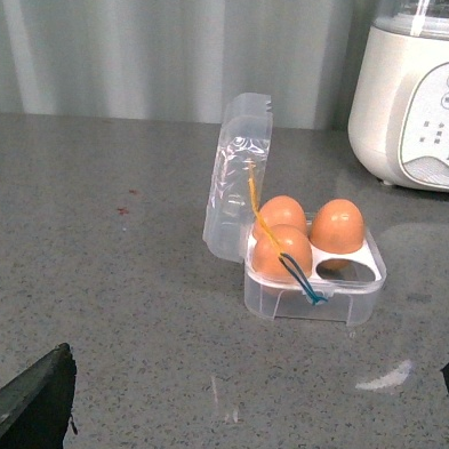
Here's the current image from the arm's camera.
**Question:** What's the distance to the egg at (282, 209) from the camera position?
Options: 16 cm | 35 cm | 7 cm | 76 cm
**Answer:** 35 cm

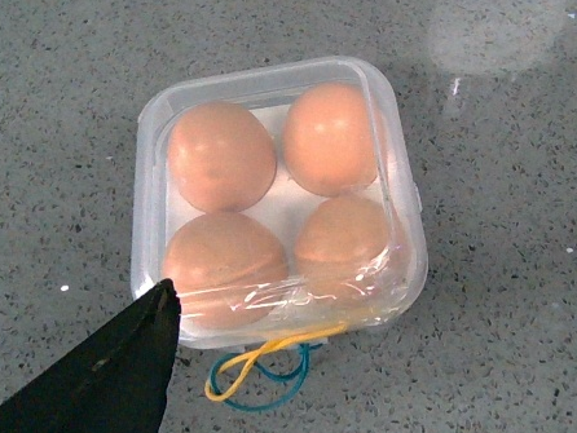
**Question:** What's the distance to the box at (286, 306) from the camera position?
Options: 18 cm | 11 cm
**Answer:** 18 cm

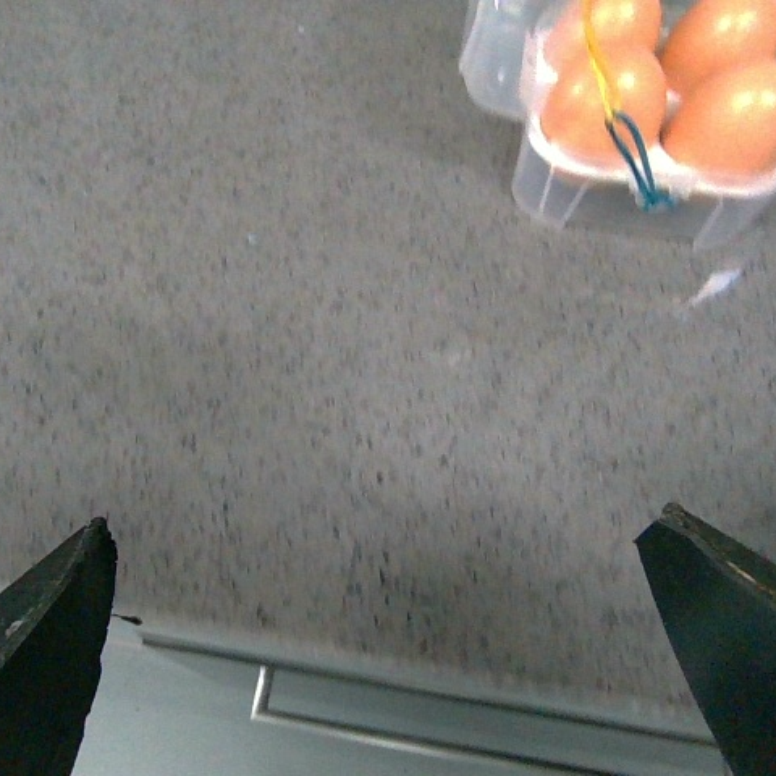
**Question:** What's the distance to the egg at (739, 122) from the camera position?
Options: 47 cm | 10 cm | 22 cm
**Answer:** 22 cm

